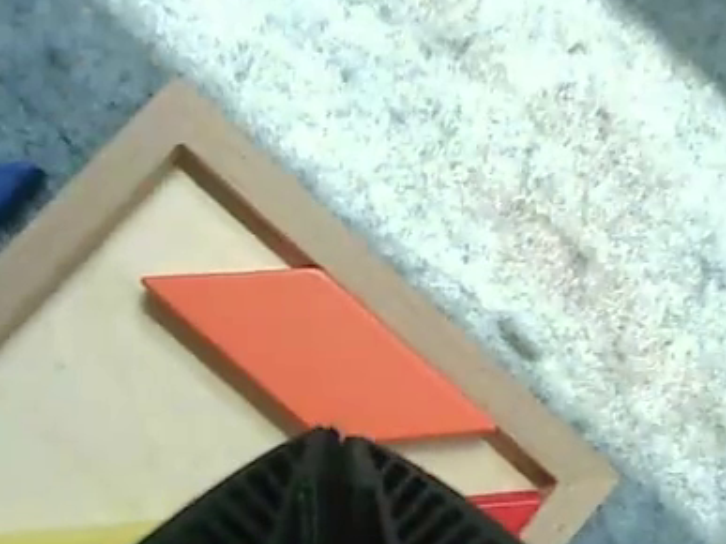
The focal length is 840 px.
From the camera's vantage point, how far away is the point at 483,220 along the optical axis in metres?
0.18

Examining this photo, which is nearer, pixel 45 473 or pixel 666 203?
pixel 45 473

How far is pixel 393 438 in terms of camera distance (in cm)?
16.9

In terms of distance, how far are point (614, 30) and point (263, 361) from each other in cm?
10.8

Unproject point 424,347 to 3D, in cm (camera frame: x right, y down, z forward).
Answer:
(1.2, 1.5, 16.9)

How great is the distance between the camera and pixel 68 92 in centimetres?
17.8

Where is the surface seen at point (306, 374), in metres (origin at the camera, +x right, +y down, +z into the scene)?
(-0.011, 0.021, 0.170)

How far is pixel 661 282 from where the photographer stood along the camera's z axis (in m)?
0.19

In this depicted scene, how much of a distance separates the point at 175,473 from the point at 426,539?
3.15 inches

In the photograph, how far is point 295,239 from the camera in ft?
0.57

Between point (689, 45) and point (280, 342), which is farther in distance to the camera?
point (689, 45)

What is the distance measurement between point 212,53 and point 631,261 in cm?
10.1

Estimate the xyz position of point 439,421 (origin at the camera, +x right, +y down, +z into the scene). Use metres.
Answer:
(0.015, 0.030, 0.168)

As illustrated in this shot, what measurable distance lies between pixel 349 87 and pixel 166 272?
5.6 cm

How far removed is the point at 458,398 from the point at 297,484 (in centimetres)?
6.4

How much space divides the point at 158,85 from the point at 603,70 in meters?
0.10

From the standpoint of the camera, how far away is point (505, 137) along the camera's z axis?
186 mm

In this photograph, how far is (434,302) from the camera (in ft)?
0.59

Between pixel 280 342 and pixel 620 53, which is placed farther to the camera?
pixel 620 53

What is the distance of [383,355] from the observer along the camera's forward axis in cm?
16.9

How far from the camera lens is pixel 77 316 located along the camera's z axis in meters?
0.17
